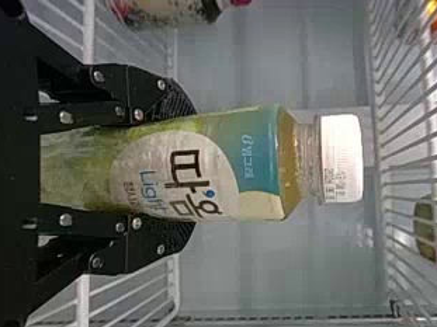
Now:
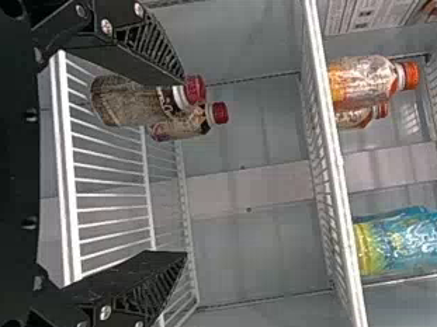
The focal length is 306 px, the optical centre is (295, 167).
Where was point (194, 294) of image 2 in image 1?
[172, 295]
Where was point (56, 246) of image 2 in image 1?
out of view
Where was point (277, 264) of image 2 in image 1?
[305, 264]
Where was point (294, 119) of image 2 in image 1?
[352, 44]
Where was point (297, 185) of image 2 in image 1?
hidden
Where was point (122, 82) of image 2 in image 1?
out of view
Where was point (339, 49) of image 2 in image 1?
out of view
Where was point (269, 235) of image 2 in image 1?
[297, 216]
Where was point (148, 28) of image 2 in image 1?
moved
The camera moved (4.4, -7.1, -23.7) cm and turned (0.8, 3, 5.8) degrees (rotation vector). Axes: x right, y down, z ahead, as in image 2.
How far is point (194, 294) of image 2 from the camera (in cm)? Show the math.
In image 1: (172, 295)
Lens distortion: small
Without the rotation = (172, 295) rotated by (-0.8, -3, -5.8) degrees = (166, 316)
Disparity in x = 166 - 194 = -28 px
Pixels from centre = 166 - 295 = -129 px
Depth = (focal length * move right - pixels from centre * move ahead) / disparity = (306 * 4.4 - (-129) * (-23.7)) / (-28) = (1346.4 - 3057.3) / (-28) = -1710.9 / (-28) = 61.1 cm
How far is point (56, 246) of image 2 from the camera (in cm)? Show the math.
In image 1: out of view, so can't triangulate
Depth ~ 65.9 cm
